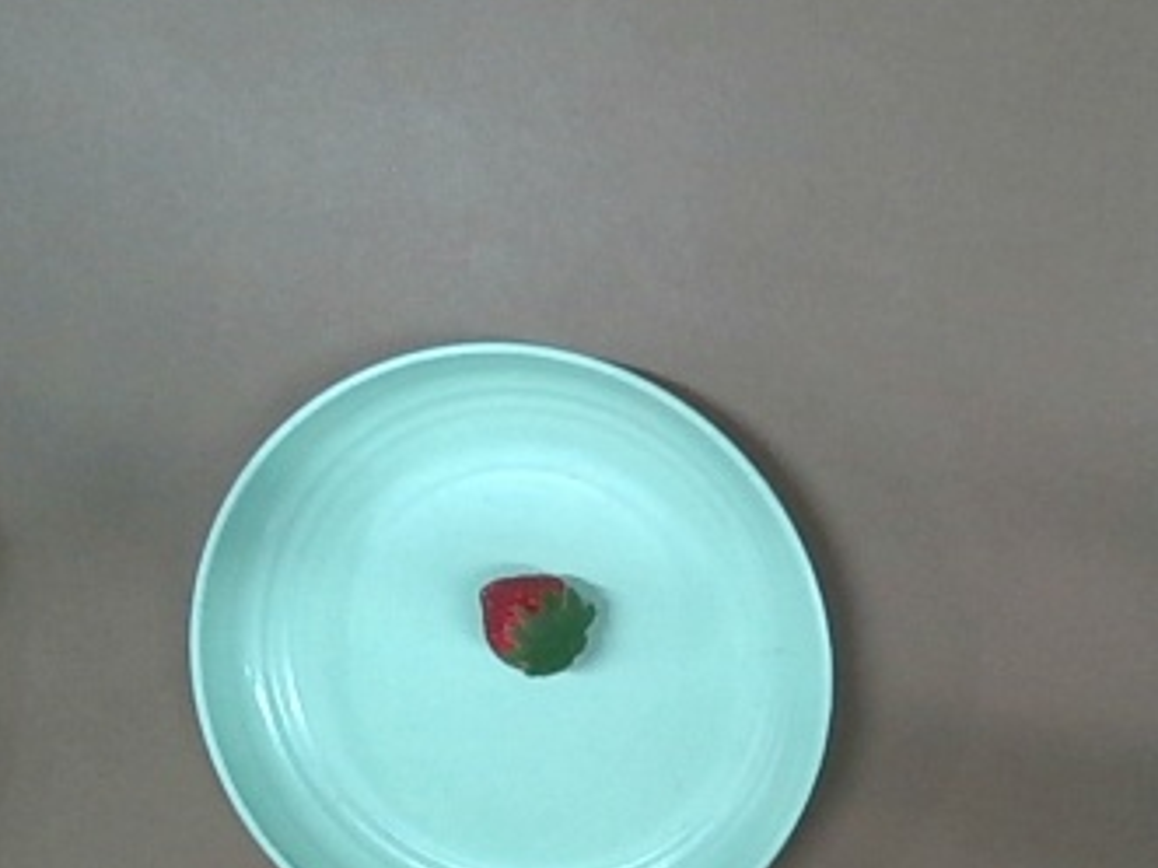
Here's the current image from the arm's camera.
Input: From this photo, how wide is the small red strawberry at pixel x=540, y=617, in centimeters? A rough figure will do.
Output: 3
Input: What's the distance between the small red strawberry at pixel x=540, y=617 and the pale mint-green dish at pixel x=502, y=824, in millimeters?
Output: 82
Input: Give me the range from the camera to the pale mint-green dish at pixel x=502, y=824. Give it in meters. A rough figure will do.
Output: 0.44
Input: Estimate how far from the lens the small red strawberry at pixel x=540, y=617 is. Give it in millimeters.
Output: 400
